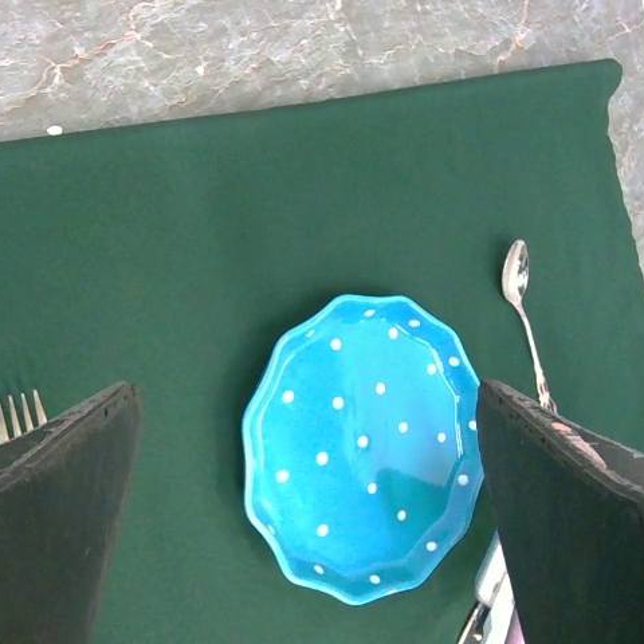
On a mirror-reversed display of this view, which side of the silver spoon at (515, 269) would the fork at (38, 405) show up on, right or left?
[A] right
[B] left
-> A
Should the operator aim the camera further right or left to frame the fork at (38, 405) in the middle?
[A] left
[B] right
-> A
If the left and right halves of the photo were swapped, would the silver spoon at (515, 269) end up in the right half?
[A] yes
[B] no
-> B
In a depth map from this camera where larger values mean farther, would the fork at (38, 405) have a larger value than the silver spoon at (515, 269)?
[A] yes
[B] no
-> B
